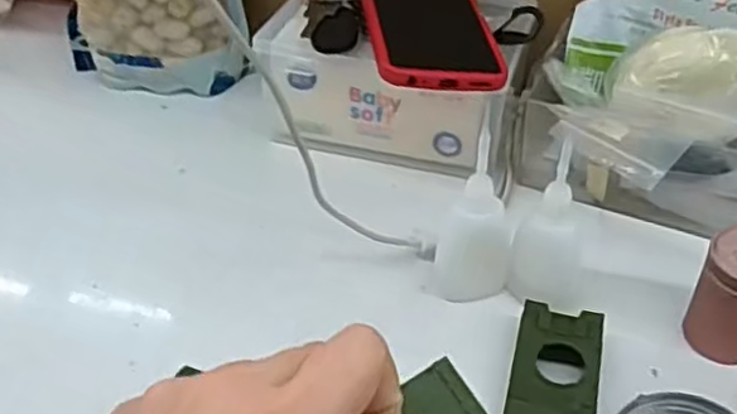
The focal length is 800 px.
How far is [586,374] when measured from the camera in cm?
41.0

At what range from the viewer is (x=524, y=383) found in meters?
0.409

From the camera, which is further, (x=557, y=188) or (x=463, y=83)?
(x=463, y=83)

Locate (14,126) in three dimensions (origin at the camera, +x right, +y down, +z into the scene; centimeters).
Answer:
(-26.7, -6.1, 63.0)

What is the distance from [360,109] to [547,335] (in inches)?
8.65

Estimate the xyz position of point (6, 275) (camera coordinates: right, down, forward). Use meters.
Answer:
(-0.216, 0.041, 0.498)

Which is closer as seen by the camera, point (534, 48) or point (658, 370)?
point (658, 370)

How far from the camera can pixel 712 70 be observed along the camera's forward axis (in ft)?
1.517

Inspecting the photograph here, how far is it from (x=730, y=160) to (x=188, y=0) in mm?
406

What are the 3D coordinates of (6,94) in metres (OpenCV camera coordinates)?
(-0.288, -0.090, 0.666)

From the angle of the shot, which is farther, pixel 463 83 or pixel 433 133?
pixel 433 133

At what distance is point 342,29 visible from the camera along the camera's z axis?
21.19 inches

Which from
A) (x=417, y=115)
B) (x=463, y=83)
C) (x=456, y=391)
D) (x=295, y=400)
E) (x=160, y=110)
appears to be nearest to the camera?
(x=295, y=400)

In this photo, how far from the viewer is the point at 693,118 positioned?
0.466 m

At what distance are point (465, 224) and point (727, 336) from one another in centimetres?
16.0

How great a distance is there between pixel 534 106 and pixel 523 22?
0.263ft

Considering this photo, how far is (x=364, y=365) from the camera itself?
22.5 centimetres

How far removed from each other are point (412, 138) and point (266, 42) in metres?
0.121

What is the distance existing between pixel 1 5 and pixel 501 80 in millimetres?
491

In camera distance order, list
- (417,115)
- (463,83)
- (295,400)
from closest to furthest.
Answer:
(295,400)
(463,83)
(417,115)

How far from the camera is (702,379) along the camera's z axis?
42.3cm

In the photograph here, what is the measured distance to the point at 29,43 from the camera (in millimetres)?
727

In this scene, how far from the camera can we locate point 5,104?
65.5 centimetres
